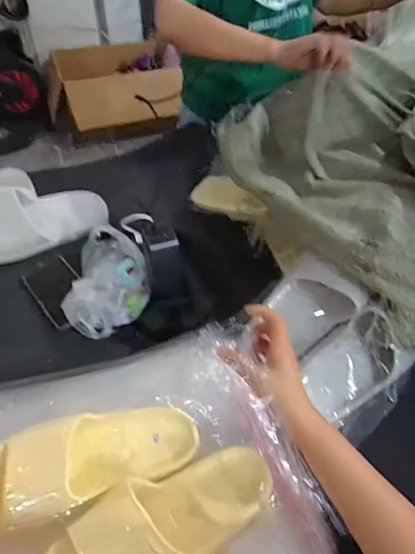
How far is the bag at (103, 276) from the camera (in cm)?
66.4
